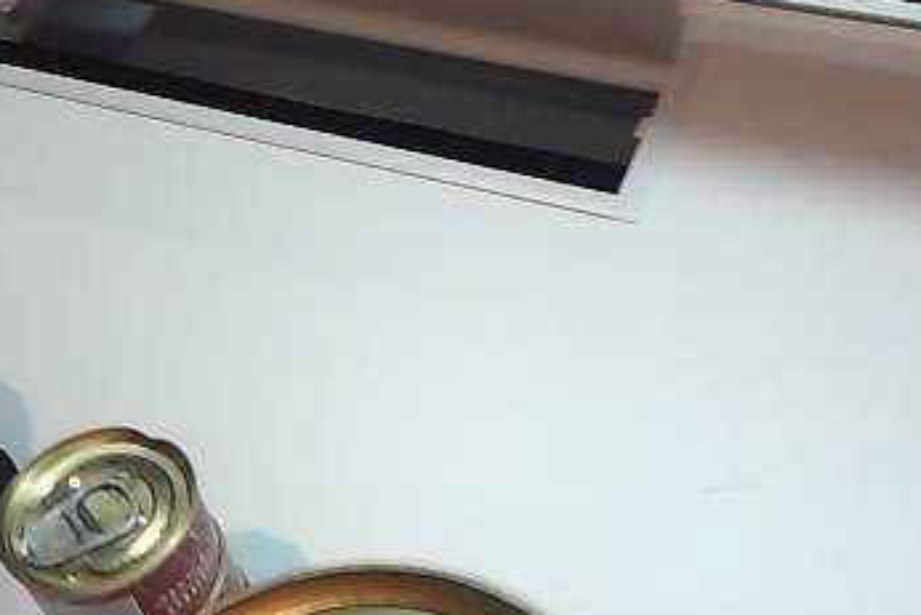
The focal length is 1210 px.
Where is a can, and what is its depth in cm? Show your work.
Location: (113, 544)
Edges: (36, 595), (195, 482)
Size in the image = √((195 - 36)² + (595 - 482)²) = 195 px
Physical size ≈ 5.0 cm
Depth = focal length × physical size / size in the image = 1210 × 5.0 / 195 = 31.0 cm
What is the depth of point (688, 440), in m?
0.491
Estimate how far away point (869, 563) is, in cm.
45.4
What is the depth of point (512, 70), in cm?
62.1
